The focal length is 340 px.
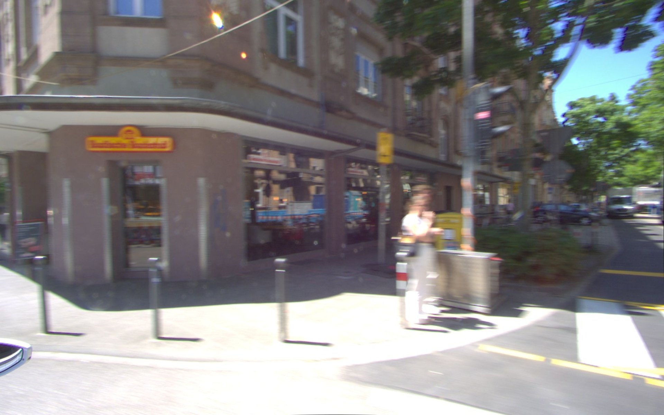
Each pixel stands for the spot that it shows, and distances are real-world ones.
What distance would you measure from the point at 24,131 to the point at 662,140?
3644 cm

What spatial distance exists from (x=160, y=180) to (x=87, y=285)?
91.6 inches

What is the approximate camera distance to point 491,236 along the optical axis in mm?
7012

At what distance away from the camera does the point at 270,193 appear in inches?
603

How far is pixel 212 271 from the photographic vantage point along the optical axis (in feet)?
24.3

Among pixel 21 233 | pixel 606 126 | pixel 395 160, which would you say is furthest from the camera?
pixel 606 126

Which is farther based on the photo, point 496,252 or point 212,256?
point 212,256

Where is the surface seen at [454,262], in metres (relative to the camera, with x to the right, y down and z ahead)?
(1.79, 0.68, 4.98)

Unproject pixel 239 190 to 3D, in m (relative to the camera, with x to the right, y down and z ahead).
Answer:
(-5.15, -1.27, 18.77)

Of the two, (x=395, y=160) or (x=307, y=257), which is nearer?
(x=307, y=257)

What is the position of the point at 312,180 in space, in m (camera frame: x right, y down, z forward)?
(-0.60, -0.96, 10.05)

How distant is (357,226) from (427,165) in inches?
175

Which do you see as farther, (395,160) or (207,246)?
(395,160)

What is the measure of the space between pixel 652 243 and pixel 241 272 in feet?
51.5

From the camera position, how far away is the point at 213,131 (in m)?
7.20

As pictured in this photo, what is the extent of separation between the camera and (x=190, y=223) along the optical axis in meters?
7.05

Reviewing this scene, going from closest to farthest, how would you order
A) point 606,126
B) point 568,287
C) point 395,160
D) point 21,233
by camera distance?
point 568,287 < point 21,233 < point 395,160 < point 606,126

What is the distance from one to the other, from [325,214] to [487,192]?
67.9 ft

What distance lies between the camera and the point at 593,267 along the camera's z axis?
869 centimetres

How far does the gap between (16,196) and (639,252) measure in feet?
60.3

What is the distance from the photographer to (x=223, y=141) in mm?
7667

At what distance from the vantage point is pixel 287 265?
829 cm

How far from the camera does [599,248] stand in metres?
12.1
